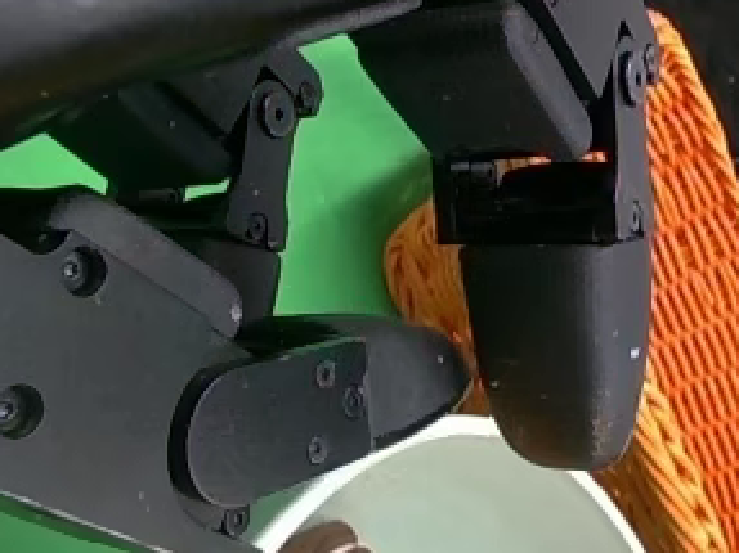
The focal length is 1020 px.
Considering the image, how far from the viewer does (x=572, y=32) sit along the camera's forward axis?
0.114 metres

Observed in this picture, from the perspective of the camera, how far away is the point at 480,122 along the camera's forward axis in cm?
12.1

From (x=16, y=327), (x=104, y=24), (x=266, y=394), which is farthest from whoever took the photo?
(x=266, y=394)

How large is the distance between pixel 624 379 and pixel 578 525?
121 mm

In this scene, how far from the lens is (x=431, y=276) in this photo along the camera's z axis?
1.117ft

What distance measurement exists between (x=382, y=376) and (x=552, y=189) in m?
0.034

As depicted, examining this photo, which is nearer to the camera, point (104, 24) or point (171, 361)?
point (104, 24)

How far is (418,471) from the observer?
235mm

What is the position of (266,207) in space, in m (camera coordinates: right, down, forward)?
(-0.013, -0.009, 0.136)

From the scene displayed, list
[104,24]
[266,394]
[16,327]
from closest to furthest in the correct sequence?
[104,24], [16,327], [266,394]

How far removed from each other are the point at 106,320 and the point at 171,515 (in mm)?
19

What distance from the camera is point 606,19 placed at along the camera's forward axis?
0.396 feet

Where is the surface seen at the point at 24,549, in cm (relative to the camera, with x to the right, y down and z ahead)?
(-7.2, 5.8, 22.5)

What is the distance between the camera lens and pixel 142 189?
13.4cm

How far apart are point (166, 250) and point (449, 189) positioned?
5.4 centimetres

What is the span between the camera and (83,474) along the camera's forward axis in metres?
0.087

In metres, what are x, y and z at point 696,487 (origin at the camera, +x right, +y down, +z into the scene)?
(0.097, 0.063, 0.291)

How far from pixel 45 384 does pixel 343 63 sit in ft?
0.942

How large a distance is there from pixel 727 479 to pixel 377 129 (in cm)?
24.2

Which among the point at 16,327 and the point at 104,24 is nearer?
the point at 104,24

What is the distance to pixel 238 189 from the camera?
0.429ft

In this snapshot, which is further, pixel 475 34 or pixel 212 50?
pixel 475 34

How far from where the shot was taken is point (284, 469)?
105 mm
